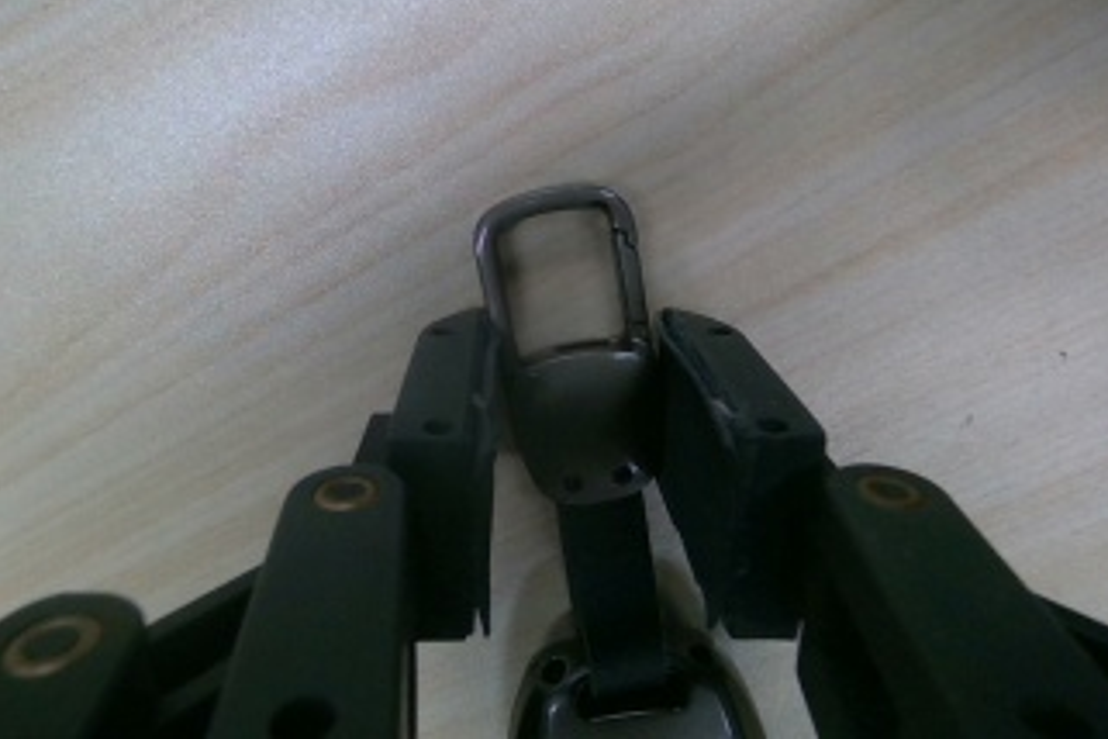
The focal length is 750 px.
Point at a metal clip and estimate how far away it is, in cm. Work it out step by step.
Position in the image: (557, 264)
Edges: (548, 187), (593, 502)
Apparent span = sqrt((593 - 548)^2 + (502 - 187)^2) = 318 px
Actual span ≈ 4.1 cm
Distance = focal length * actual span / apparent span = 750 * 4.1 / 318 = 9.7 cm
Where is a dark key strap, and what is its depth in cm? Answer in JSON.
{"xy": [585, 429], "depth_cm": 8.9}
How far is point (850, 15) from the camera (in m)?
0.095
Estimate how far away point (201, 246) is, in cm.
10.4
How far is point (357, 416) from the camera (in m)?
0.111
